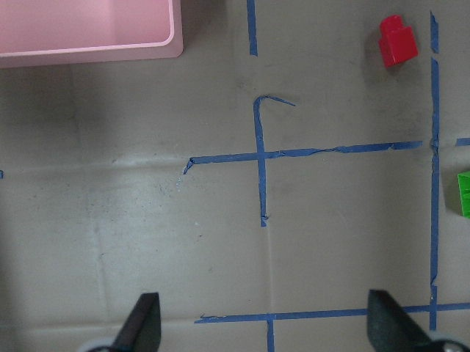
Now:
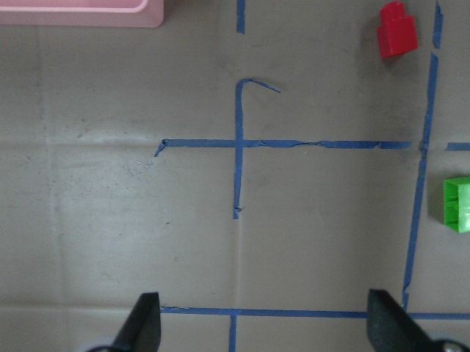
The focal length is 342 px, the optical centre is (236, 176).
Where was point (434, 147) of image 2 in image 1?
[444, 144]
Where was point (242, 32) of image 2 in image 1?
[255, 54]
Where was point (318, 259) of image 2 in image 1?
[345, 259]
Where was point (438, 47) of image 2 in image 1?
[436, 52]
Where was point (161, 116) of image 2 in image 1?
[187, 137]
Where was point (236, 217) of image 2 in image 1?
[263, 225]
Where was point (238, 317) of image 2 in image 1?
[274, 321]
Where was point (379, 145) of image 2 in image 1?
[392, 146]
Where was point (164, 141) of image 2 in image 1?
[191, 159]
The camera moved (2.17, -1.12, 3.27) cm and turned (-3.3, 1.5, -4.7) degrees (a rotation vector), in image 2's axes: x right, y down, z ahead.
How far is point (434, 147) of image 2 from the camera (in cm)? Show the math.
Same point in image 1: (444, 144)
Lens distortion: small
With the camera's turn undone = (444, 144) rotated by (3.3, -1.5, 4.7) degrees = (436, 141)
Parallax in y = 141 - 147 = -6 px, too small to triangulate
Depth by eye ≈ 43.6 cm
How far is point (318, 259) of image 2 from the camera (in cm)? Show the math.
Same point in image 1: (345, 259)
Lens distortion: small
With the camera's turn undone = (345, 259) rotated by (3.3, -1.5, 4.7) degrees = (328, 246)
Parallax in y = 246 - 259 = -13 px
Pixels from centre = 246 - 176 = 70 px
Depth = (focal length * move down - pixels from centre * move ahead) / parallax = (342 * (-1.12) - 70 * 3.27) / (-13) = (-383.04 - 228.9) / (-13) = -611.94 / (-13) = 47.1 cm
